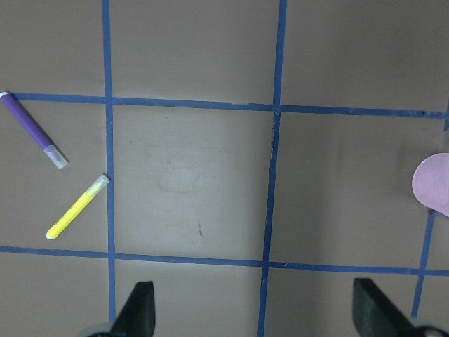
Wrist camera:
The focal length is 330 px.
Question: To line the hand up with the purple pen at (32, 130), how far left or right, and how far up or down?
Answer: 11.6 inches to the left; 3.1 inches up

